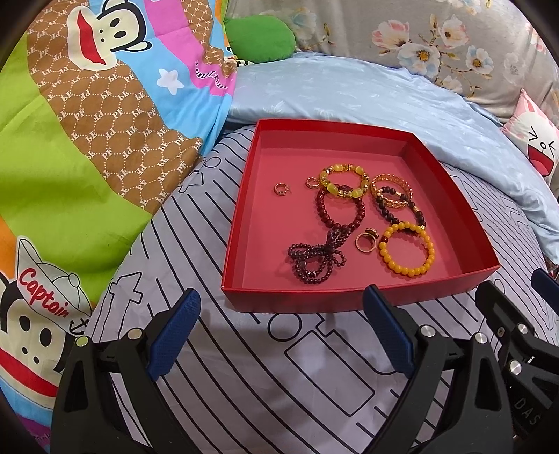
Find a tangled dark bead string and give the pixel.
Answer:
[316, 258]

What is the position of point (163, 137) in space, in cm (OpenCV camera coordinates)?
(-18.8, -14.5, 28.9)

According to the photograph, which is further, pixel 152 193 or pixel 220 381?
pixel 152 193

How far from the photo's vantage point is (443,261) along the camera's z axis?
0.587 ft

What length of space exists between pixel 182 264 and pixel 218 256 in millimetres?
37

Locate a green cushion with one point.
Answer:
(260, 37)

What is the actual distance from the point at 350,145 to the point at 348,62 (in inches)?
30.41

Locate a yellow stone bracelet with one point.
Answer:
(343, 181)

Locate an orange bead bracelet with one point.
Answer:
[407,248]

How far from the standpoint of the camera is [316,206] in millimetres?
229

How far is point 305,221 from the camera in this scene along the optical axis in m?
0.217

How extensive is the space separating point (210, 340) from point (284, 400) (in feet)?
0.238

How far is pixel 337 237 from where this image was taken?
0.584 ft

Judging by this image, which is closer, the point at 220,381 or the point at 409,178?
the point at 220,381

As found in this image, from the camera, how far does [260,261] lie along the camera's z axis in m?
0.188

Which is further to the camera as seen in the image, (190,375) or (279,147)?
(279,147)

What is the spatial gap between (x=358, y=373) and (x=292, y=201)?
0.181 metres

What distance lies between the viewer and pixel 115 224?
0.208 metres

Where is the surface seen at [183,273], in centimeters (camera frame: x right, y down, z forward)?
(-8.7, 4.3, 17.9)

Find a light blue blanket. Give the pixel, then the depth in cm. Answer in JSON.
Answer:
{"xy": [350, 91], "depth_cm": 42.1}

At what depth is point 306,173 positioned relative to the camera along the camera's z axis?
26.6cm

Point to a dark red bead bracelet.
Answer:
[340, 212]

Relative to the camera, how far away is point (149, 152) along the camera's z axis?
0.885ft
